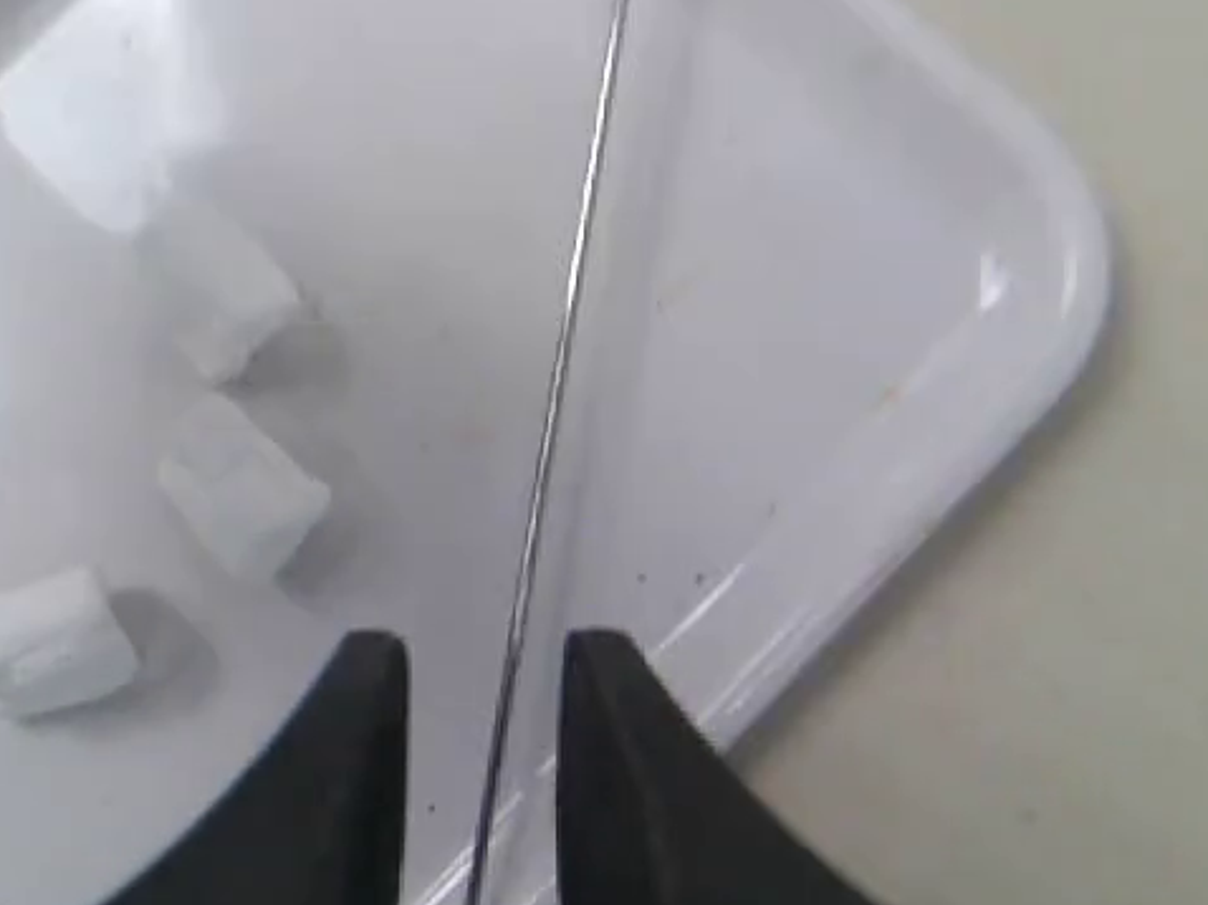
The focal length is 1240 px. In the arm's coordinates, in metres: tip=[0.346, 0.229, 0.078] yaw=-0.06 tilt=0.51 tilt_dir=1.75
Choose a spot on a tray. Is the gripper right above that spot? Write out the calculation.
Tray: at (329, 39)
Where the gripper would land: (549, 653)
Offset right in the picture ≈ -0.043 m
Offset up in the picture ≈ 0.111 m
Picture right, in the arm's axes = (cos(yaw), sin(yaw)) = (cos(-0.06), sin(-0.06)) = (0.998, -0.060)
Picture up, in the arm's axes = (-sin(yaw), cos(yaw)) = (0.060, 0.998)
Move = offset right * picture right + offset up * picture up = -0.043 * (0.998, -0.060) + 0.111 * (0.060, 0.998) = (-0.036, 0.113) m
New position = tip + move = (0.346, 0.229) + (-0.036, 0.113) = (0.310, 0.342) m
Distance to move = sqrt((-0.036)^2 + 0.113^2) = 0.119 m
Lined up (within 0.02 m)? 0.119 >= 0.02, so no
